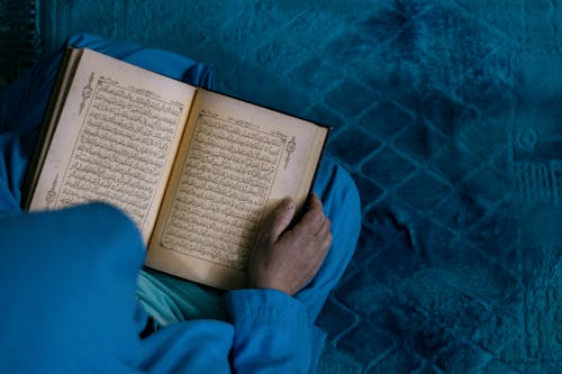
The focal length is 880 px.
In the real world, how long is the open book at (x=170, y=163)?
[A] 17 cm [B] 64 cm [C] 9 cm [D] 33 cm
D

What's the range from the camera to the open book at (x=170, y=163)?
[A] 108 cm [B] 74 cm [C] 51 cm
A

